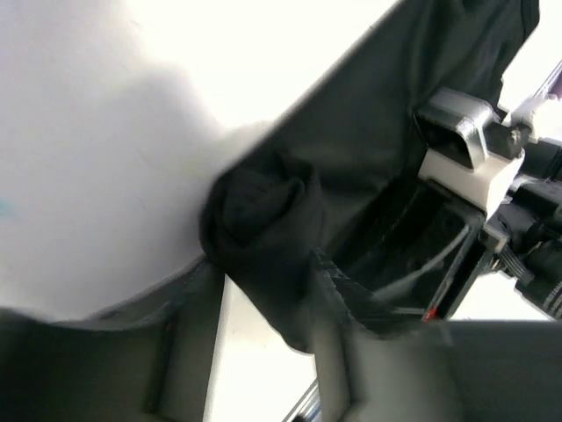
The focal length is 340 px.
Of the black t-shirt @ 263,220 and the spot at 433,251, which has the smaller depth? -> The black t-shirt @ 263,220.
Which one is deeper in the image, the spot at 35,210 or the spot at 320,111? -> The spot at 320,111.
How far is the spot at 35,210 away from the black t-shirt @ 263,220? No need to be exact. Write numbers in words. -> Seventy-five millimetres.
From where the camera sits, does the spot at 347,77 lie nearer than the spot at 106,170? Yes or no? -> No.
What is the depth value of the spot at 546,76? No need to be exact. Write numbers in words. -> Five hundred twenty-four millimetres.
